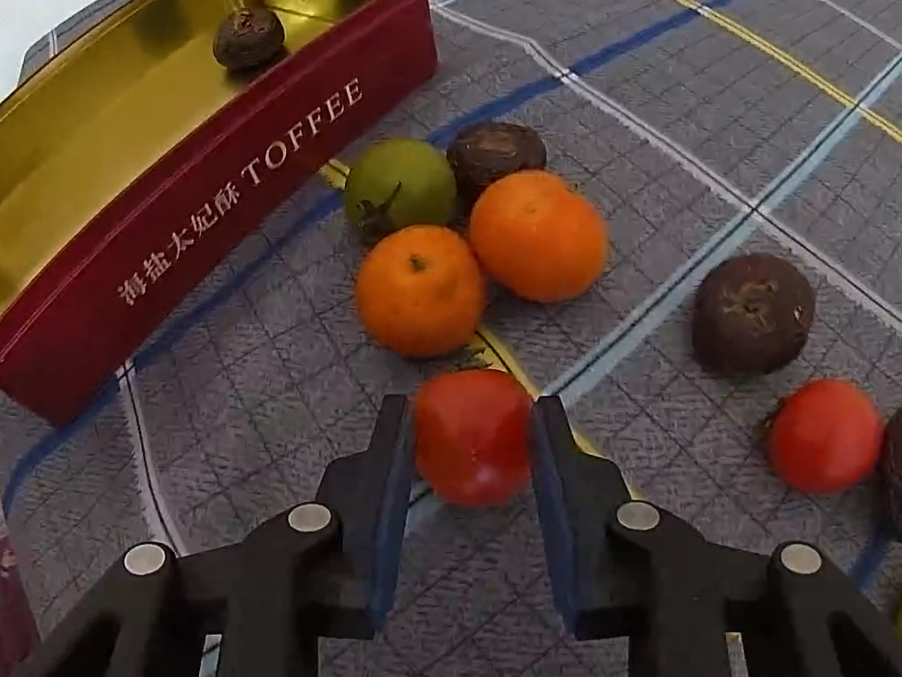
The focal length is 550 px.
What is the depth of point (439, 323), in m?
0.146
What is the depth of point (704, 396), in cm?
14.3
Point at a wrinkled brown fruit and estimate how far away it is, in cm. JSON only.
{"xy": [251, 35], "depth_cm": 25.0}
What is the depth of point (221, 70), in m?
0.270
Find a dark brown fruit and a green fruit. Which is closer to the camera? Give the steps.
Dark brown fruit: pixel (752, 313), depth ≈ 13.7 cm
Green fruit: pixel (400, 184), depth ≈ 16.5 cm
Depths: 13.7 < 16.5
Closer: dark brown fruit
